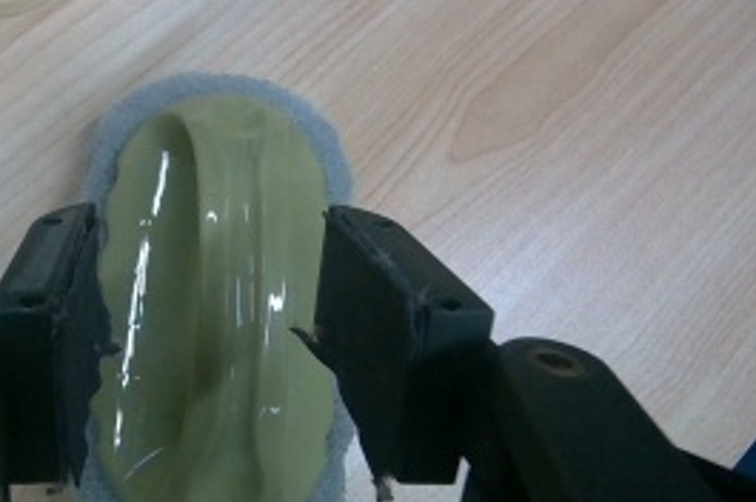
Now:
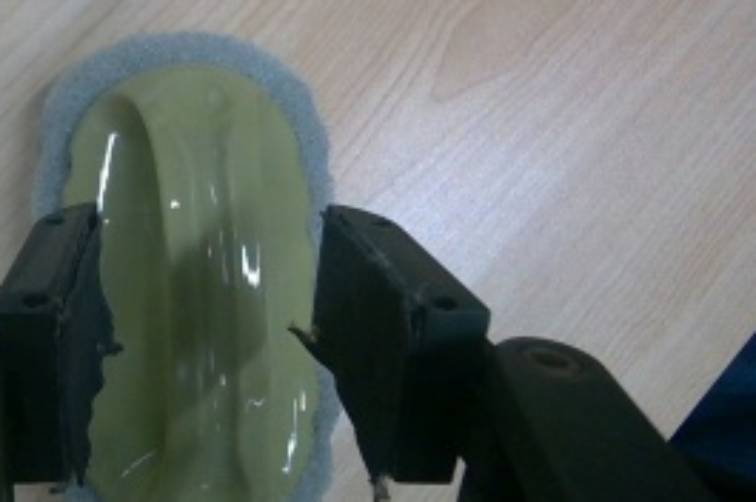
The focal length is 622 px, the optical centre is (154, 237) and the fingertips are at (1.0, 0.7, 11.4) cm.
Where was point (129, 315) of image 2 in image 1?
[159, 322]
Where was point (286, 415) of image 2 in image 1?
[301, 424]
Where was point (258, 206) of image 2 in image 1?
[285, 227]
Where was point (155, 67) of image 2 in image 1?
[199, 98]
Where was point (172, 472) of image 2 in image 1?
[183, 472]
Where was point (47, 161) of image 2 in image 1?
[95, 172]
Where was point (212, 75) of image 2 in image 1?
[249, 108]
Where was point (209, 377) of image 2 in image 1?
[227, 383]
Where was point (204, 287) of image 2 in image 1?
[230, 297]
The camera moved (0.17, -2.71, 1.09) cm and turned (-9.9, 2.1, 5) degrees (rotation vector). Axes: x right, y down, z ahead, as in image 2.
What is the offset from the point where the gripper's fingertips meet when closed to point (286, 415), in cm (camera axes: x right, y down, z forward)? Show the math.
Match in image 1: (301, 424)
Lens distortion: small
Corrected for the turn = (301, 424) rotated by (9.9, -2.1, -5) degrees = (283, 299)
Disparity in y = 299 - 415 = -116 px
Pixels from centre = 299 - 237 = 62 px
Depth = (focal length * move down - pixels from centre * move ahead) / disparity = (622 * (-2.71) - 62 * 1.09) / (-116) = (-1685.62 - 67.58) / (-116) = -1753.2 / (-116) = 15.1 cm
Right of the camera = (x - centre x) * depth / focal length = (286 - 154) * 15.1 / 622 = 3.2 cm
Down from the camera = (y - centre y) * depth / focal length = (415 - 237) * 15.1 / 622 = 4.3 cm
From the fingertips = (right, down, depth) - fingertips = (3.2, 4.3, 15.1) - (1.0, 0.7, 11.4) = (2.2, 3.6, 3.7) cm
Between the fingers? no
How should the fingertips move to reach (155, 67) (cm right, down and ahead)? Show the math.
Match in image 1: (199, 98)
Lens distortion: small
Corrected for the turn = (199, 98) rotated by (9.9, -2.1, -5) degrees = (160, -23)
Disparity in y = -23 - 67 = -90 px
Pixels from centre = -23 - 237 = -260 px
Depth = (focal length * move down - pixels from centre * move ahead) / disparity = (622 * (-2.71) - (-260) * 1.09) / (-90) = (-1685.62 - (-283.4)) / (-90) = -1402.22 / (-90) = 15.6 cm
Right of the camera = (x - centre x) * depth / focal length = (155 - 154) * 15.6 / 622 = 0.0 cm
Down from the camera = (y - centre y) * depth / focal length = (67 - 237) * 15.6 / 622 = -4.3 cm
From the fingertips = (right, down, depth) - fingertips = (0.0, -4.3, 15.6) - (1.0, 0.7, 11.4) = (-1.0, -5.0, 4.2) cm
Between the fingers? no
